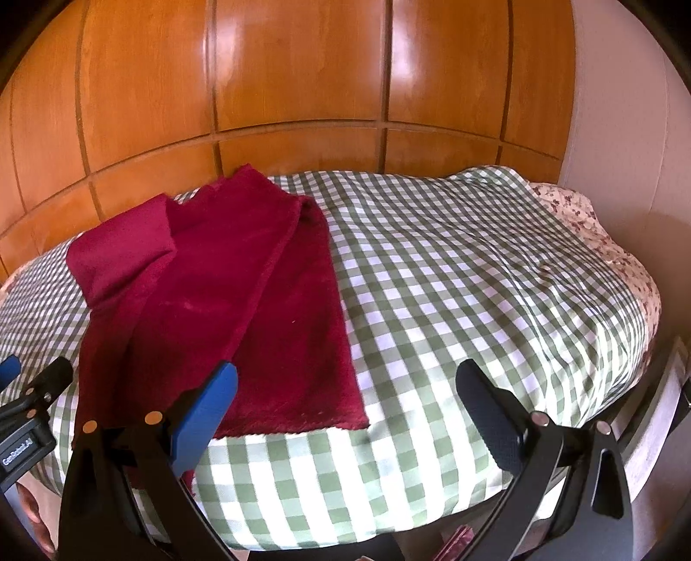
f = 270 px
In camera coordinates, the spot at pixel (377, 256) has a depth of 31.1 centimetres.
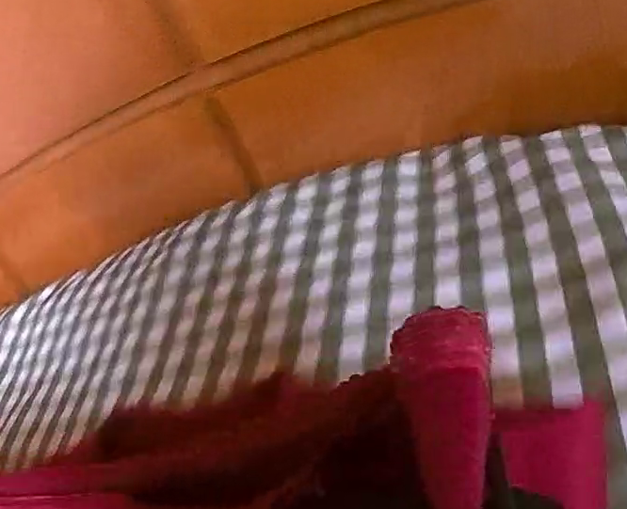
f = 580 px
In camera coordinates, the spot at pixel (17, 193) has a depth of 59.5 centimetres.
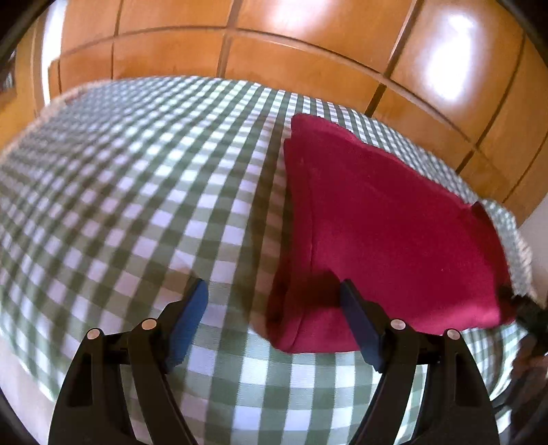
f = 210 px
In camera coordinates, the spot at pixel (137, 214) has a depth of 13.7 centimetres.
